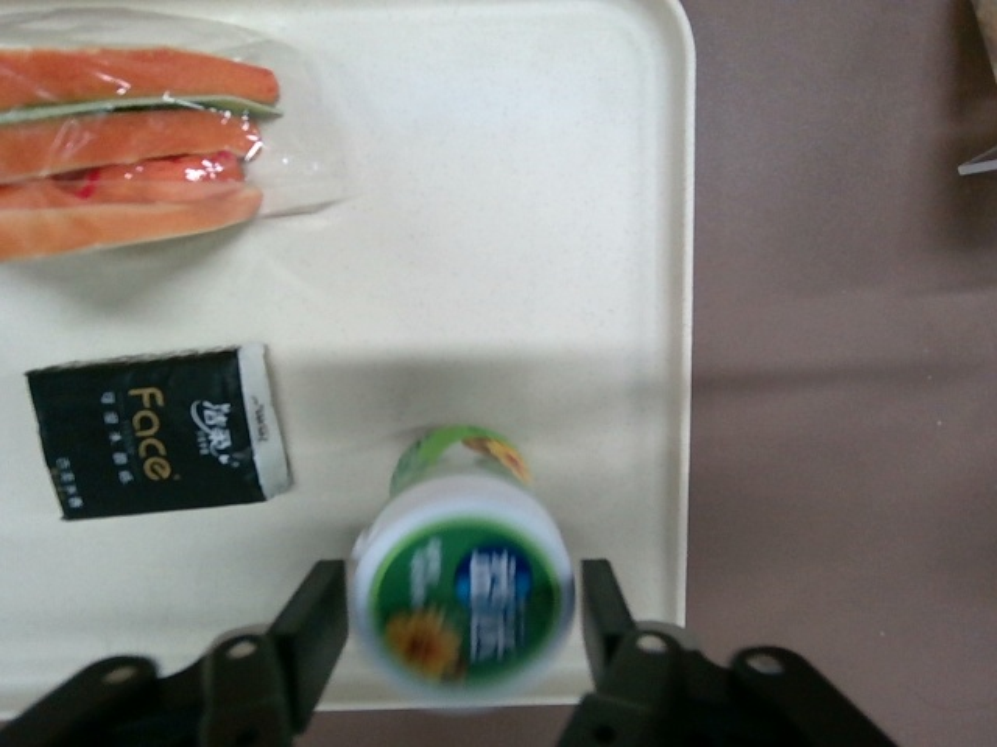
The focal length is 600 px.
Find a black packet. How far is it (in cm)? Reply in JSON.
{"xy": [158, 428], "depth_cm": 19.7}
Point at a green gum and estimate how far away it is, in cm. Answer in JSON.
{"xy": [463, 598], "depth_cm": 13.8}
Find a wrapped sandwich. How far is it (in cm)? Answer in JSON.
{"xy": [142, 148], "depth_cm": 16.2}
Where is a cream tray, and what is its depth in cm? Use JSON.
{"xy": [514, 187], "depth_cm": 21.1}
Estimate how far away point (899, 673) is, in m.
0.245
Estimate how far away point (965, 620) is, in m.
0.240
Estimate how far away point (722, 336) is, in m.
0.221
